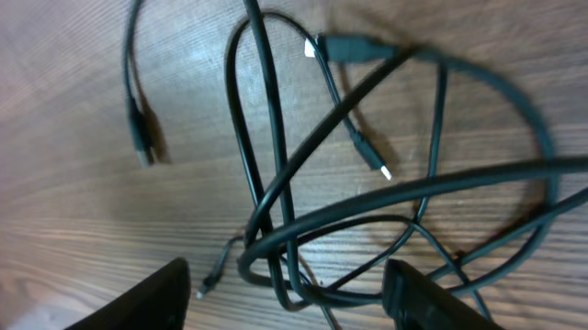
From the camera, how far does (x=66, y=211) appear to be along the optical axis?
0.325 meters

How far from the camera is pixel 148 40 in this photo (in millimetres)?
186

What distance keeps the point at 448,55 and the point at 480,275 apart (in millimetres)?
104

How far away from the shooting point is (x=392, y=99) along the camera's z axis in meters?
0.132

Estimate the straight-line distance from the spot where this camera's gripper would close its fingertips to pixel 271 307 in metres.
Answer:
0.147

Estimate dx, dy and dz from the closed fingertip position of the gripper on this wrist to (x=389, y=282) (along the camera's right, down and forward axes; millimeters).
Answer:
(32, 3, 0)

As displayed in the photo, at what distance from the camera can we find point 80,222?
31.8cm

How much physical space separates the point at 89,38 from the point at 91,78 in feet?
0.099

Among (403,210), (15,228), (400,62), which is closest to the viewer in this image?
(400,62)

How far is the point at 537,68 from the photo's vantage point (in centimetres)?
10.6

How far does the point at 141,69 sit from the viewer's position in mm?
197

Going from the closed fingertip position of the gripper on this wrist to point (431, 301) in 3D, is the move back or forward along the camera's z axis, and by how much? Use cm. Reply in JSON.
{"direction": "back", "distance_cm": 2.7}

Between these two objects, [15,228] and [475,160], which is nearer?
[475,160]

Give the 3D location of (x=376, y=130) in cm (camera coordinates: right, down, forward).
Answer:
(4.0, -1.6, 14.0)

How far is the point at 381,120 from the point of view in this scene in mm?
138

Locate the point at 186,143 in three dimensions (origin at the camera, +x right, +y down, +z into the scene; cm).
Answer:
(-7.0, -1.4, 20.2)

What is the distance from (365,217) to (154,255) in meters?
0.206

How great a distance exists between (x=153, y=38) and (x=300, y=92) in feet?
0.342

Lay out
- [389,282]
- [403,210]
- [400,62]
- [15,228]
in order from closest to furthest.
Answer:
[389,282] → [400,62] → [403,210] → [15,228]

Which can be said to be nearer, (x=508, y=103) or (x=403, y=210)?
(x=508, y=103)

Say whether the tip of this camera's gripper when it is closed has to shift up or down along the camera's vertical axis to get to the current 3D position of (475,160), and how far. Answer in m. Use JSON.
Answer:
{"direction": "up", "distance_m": 0.036}

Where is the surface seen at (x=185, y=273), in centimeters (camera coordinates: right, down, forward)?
(-3.2, 3.3, 9.0)

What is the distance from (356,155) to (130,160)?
0.185 m

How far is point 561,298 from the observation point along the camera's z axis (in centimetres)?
12.9

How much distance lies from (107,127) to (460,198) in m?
0.250

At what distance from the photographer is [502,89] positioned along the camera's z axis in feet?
0.369
